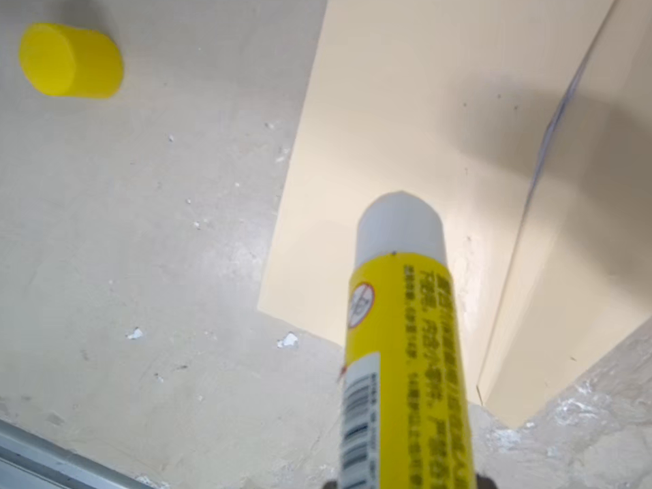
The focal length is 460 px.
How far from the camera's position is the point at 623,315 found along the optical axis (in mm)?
146

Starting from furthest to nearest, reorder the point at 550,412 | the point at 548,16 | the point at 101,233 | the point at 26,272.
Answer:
the point at 26,272 > the point at 101,233 > the point at 550,412 > the point at 548,16

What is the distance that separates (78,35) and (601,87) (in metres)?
0.20

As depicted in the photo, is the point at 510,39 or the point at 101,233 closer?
the point at 510,39

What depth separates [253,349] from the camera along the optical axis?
225mm

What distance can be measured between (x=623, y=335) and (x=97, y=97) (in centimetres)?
22.6

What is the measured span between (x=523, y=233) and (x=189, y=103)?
0.15 meters

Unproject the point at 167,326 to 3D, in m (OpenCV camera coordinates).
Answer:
(-0.073, 0.037, 0.238)

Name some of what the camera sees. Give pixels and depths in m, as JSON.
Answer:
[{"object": "envelope", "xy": [467, 60], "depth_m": 0.163}, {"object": "yellow glue stick", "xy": [400, 415], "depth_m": 0.077}]

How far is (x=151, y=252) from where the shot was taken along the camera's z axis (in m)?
0.23

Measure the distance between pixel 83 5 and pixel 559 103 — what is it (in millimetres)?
197

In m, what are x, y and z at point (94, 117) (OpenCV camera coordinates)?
(-0.099, -0.052, 0.225)

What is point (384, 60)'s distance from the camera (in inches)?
6.85

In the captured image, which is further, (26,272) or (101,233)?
(26,272)

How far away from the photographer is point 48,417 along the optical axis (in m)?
0.28

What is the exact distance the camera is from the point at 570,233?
0.535ft

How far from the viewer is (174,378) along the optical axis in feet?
0.80

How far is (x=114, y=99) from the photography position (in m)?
0.22
